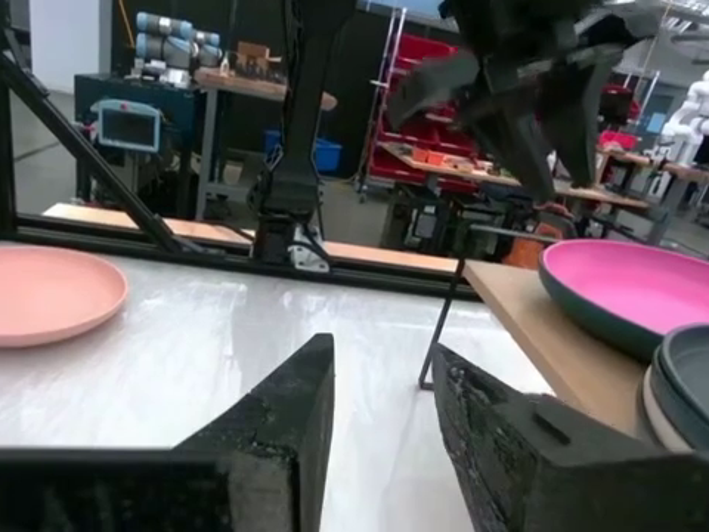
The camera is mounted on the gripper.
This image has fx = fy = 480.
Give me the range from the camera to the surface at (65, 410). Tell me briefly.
Roughly 365 mm.
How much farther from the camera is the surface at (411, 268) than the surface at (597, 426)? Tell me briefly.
Around 711 mm deeper.
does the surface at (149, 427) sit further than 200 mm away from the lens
Yes
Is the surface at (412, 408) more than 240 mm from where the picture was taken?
Yes
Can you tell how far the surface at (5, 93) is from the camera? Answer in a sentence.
It's 531 mm away.
